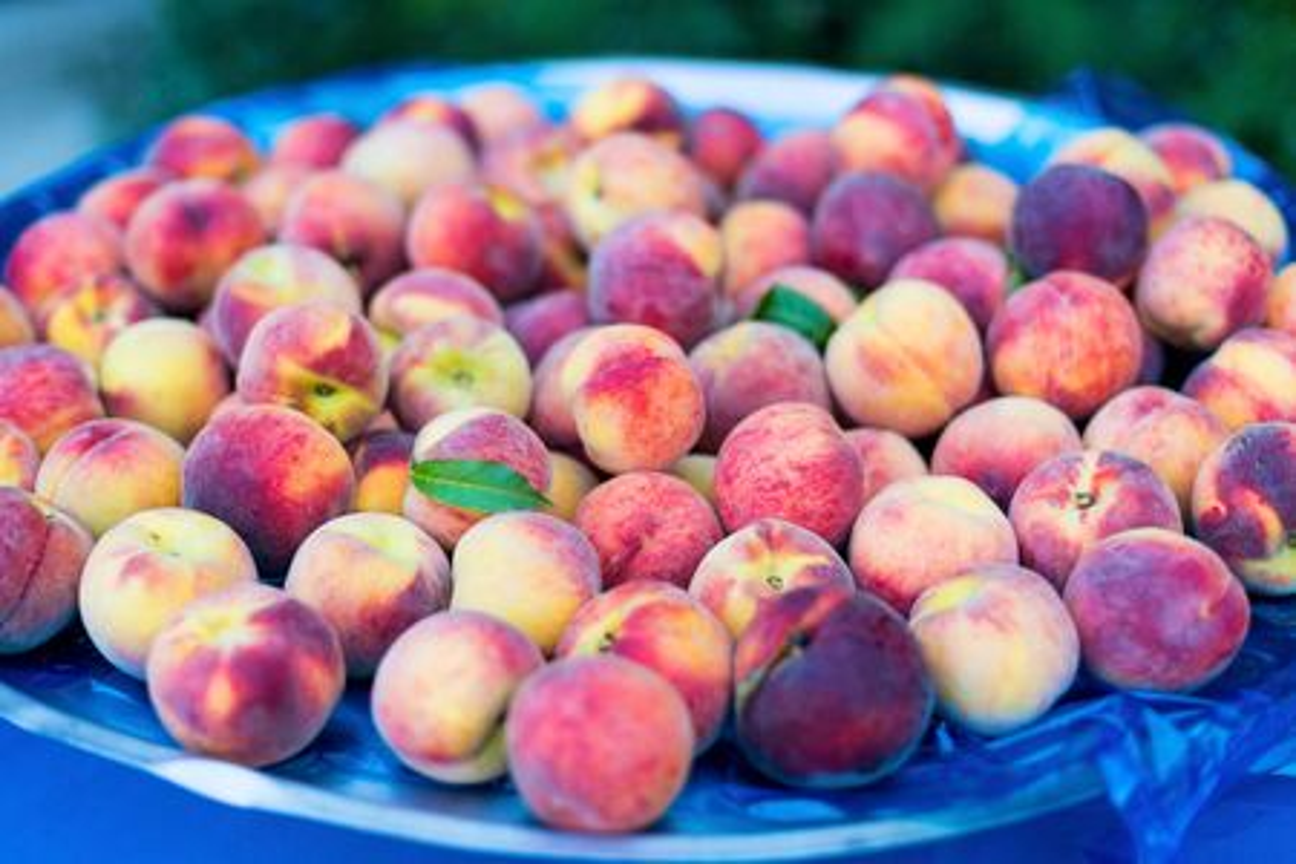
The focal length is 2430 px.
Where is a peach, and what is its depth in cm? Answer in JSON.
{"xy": [828, 689], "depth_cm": 79.3}
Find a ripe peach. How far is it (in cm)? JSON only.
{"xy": [246, 675], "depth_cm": 80.9}
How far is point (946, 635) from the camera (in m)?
0.84
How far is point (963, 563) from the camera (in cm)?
89.1
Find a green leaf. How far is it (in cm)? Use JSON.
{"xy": [476, 485], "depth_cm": 91.4}
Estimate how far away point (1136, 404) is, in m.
0.98
